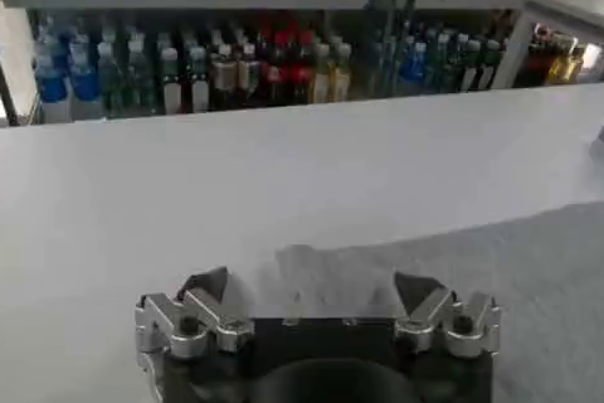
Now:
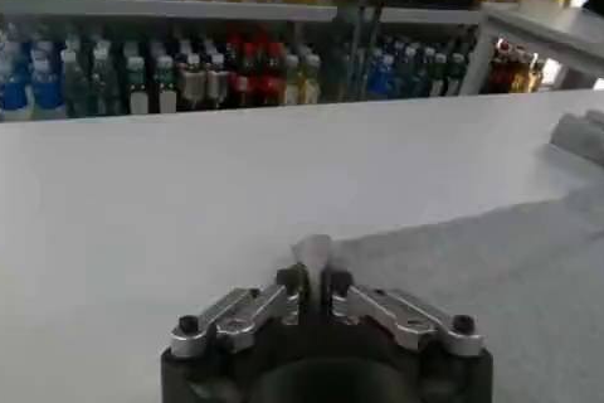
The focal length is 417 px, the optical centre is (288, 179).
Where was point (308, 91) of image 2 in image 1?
[339, 81]
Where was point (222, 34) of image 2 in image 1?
[252, 24]
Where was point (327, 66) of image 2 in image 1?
[358, 54]
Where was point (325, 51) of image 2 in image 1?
[356, 39]
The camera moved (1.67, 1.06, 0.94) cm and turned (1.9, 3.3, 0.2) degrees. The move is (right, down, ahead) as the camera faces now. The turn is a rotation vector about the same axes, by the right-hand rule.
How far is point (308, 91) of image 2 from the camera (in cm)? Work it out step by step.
Match in image 1: (339, 81)
Lens distortion: small
Corrected for the turn = (339, 81) rotated by (-1.9, -3.3, -0.2) degrees = (314, 96)
Shift in x = 314 - 308 = 6 px, too small to triangulate
Depth ~ 123.2 cm
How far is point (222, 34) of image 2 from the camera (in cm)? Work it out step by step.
Match in image 1: (252, 24)
Lens distortion: small
Corrected for the turn = (252, 24) rotated by (-1.9, -3.3, -0.2) degrees = (228, 39)
Shift in x = 228 - 222 = 6 px, too small to triangulate
Depth ~ 116.9 cm
